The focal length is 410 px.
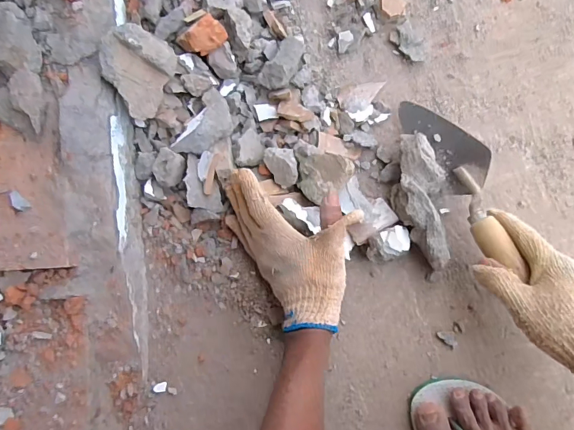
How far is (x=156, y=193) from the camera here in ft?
1.571

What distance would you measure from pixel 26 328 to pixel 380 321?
15.42 inches

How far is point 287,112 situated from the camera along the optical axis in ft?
1.571

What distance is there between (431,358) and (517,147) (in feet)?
0.912

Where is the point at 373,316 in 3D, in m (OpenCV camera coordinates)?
(0.106, 0.125, 0.500)

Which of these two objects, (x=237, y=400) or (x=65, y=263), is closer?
(x=65, y=263)

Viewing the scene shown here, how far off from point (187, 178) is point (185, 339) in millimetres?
201

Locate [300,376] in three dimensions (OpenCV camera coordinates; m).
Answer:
(0.012, 0.149, 0.376)

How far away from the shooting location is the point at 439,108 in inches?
20.23

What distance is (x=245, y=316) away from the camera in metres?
0.501

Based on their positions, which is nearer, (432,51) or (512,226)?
(512,226)

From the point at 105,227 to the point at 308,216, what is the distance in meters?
0.215

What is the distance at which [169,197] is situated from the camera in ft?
1.605

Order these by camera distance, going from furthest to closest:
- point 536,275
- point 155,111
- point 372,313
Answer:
point 372,313 → point 155,111 → point 536,275

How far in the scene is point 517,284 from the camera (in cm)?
39.6

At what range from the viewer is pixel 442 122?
0.468 m

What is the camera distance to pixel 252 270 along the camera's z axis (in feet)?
1.624

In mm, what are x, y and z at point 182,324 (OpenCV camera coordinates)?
(-130, 137, 507)

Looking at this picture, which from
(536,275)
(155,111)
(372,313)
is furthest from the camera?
(372,313)

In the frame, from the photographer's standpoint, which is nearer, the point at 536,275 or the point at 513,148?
the point at 536,275

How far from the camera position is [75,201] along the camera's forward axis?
1.353 feet

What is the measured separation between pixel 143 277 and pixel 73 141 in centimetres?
17.6

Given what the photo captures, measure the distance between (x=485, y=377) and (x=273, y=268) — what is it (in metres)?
0.286
